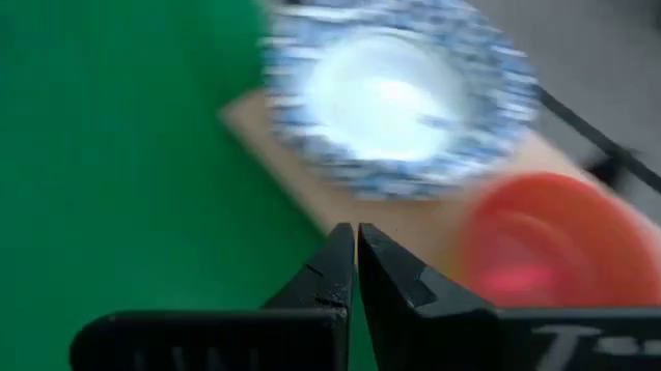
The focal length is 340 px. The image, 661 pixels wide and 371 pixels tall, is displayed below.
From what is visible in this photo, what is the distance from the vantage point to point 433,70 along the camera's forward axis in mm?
270

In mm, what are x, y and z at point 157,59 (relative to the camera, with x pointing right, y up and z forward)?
(-191, 139, 372)

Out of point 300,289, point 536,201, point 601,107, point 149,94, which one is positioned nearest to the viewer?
point 300,289

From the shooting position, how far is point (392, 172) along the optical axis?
8.43 inches

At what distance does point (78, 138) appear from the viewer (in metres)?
0.33

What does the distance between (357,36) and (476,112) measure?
0.373 ft

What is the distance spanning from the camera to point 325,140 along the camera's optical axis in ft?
0.73

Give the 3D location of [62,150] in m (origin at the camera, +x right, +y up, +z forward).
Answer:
(-0.258, 0.034, 0.324)

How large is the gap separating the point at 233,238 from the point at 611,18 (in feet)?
7.16

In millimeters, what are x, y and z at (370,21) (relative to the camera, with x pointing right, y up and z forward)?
(33, 133, 274)

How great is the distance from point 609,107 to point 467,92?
1621 mm

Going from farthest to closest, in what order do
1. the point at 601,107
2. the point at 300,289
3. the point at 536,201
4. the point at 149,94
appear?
the point at 601,107, the point at 149,94, the point at 536,201, the point at 300,289

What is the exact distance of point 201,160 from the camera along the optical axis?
12.58 inches

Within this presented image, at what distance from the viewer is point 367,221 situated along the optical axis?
25.4cm

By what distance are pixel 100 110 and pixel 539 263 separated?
16.62 inches

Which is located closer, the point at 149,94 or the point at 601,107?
the point at 149,94

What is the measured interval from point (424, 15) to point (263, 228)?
216mm

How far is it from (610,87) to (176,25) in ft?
5.88

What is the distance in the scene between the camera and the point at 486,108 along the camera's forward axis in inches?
9.61

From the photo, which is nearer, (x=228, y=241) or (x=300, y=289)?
(x=300, y=289)

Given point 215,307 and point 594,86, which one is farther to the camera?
point 594,86

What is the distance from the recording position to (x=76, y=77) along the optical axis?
0.36 meters

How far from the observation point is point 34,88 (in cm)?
35.8
